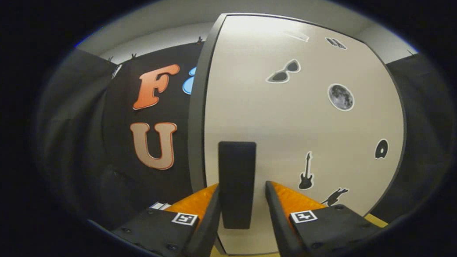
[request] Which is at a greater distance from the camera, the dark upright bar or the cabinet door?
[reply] The cabinet door is further.
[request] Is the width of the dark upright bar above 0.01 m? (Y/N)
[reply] Y.
